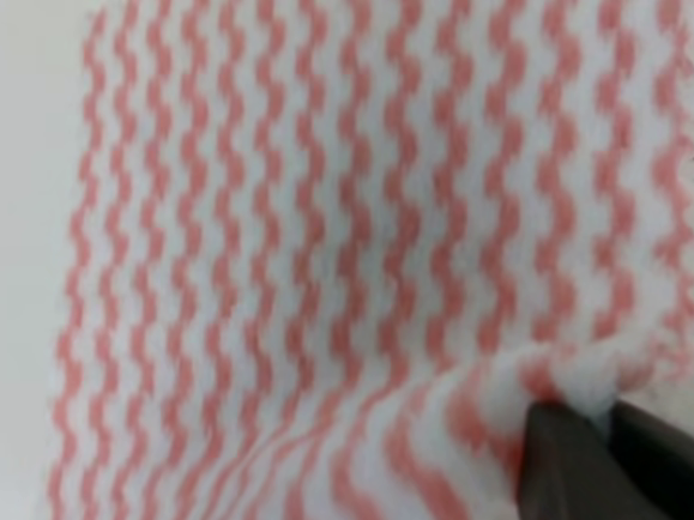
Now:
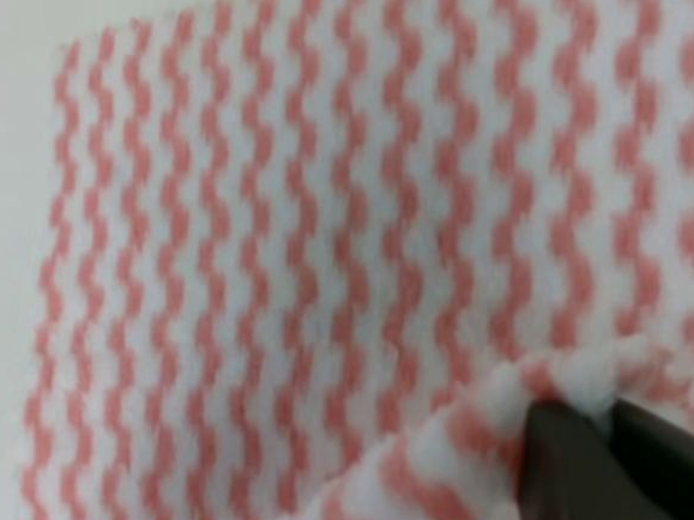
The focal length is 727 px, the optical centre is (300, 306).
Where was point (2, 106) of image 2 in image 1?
[35, 70]
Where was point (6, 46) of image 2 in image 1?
[38, 15]
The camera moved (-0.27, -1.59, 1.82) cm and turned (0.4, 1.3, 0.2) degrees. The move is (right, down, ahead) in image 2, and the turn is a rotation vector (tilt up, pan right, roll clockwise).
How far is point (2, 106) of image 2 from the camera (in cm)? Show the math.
Match in image 1: (35, 70)
Lens distortion: small
With the camera's turn undone = (35, 70) rotated by (-0.4, -1.3, -0.2) degrees = (16, 75)
Shift in y = 75 − 106 = -31 px
Pixels from centre = 75 − 306 = -231 px
Depth = (focal length × move down − pixels from centre × move ahead) / shift = (727 × (-1.59) − (-231) × 1.82) / (-31) = (-1155.93 − (-420.42)) / (-31) = -735.51 / (-31) = 23.7 cm
